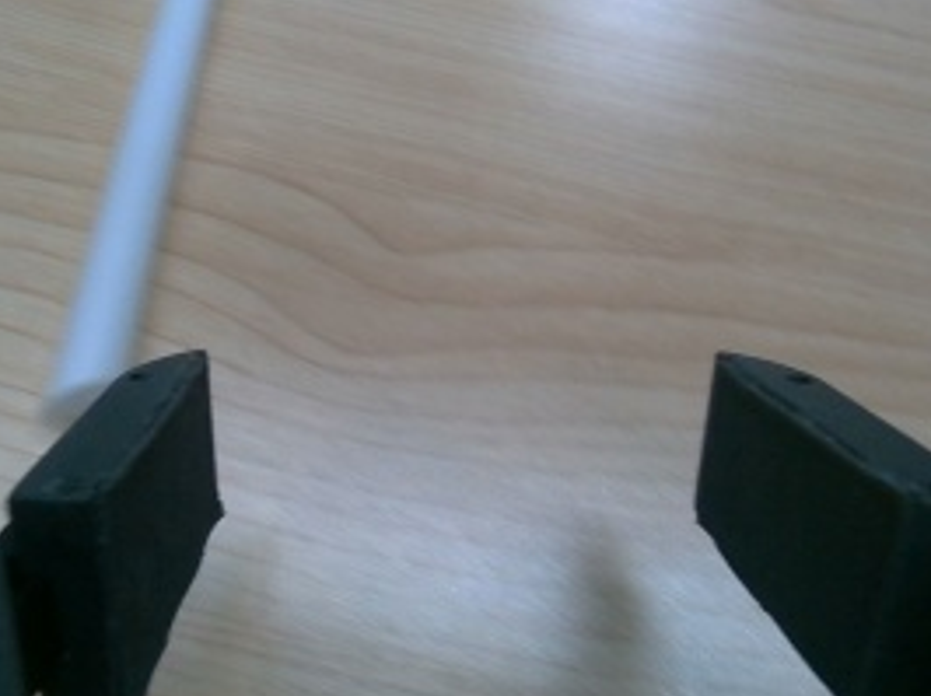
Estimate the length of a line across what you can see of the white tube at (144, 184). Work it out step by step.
Physical span: about 1.1 cm
Edge pixels: (111, 175), (169, 191)
Span in the image = sqrt((169 - 111)^2 + (191 - 175)^2) = 60 px
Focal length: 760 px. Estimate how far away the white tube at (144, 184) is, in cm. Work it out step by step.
Depth = focal length * physical span / span in the image = 760 * 1.1 / 60 = 13.9 cm
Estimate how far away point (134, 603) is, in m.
0.071
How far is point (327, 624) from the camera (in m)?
0.118
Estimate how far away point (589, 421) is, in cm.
13.6
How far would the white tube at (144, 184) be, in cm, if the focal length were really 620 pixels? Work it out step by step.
Depth = focal length * physical span / span in the image = 620 * 1.1 / 60 = 11.4 cm
